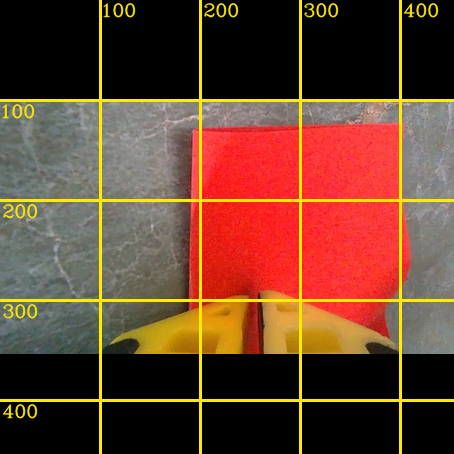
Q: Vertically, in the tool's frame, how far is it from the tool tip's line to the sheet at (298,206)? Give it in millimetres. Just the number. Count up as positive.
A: 27
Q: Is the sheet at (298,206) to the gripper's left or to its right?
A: right
